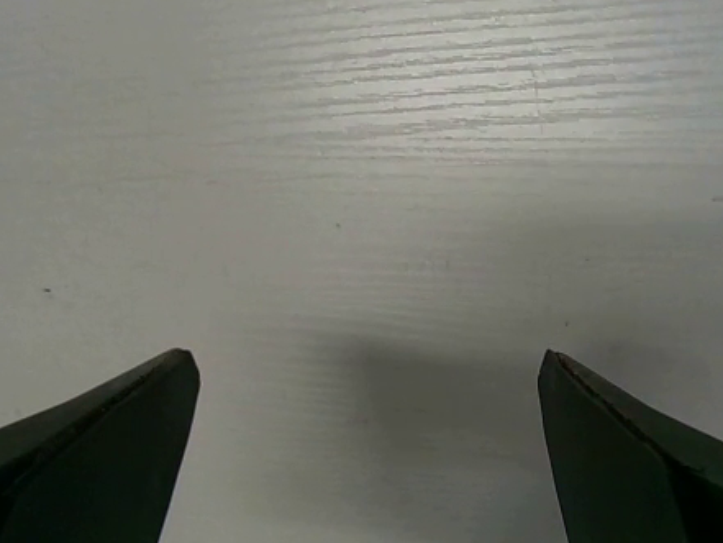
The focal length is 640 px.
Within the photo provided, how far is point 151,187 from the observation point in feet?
0.745

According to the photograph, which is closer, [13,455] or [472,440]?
[13,455]

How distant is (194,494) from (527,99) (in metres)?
0.183

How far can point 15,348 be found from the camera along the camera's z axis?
254 mm

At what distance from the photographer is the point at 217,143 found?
218 millimetres

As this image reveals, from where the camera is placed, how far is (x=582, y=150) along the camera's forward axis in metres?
0.187

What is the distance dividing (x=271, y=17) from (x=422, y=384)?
0.417 feet

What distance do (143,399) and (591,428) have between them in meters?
0.082

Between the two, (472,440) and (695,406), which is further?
(472,440)

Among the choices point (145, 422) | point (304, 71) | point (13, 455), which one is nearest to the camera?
point (13, 455)

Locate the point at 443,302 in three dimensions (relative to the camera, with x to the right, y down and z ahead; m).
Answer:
(0.026, 0.010, 0.205)

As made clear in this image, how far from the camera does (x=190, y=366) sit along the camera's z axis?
0.151 metres

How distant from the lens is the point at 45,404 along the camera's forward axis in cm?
25.4

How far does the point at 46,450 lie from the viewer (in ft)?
0.291

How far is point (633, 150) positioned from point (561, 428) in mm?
94

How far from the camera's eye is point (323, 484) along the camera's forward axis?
0.745 feet

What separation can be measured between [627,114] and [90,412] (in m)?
0.158

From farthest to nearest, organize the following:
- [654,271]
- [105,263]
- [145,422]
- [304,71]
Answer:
[105,263]
[304,71]
[654,271]
[145,422]

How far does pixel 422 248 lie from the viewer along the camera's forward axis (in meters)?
0.204

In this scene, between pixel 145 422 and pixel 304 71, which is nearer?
pixel 145 422

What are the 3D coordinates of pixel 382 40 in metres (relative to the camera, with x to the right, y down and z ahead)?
(0.007, -0.070, 0.198)

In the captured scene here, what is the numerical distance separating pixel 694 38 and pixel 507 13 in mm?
52

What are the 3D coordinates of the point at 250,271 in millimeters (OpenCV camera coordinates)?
(-38, 0, 222)
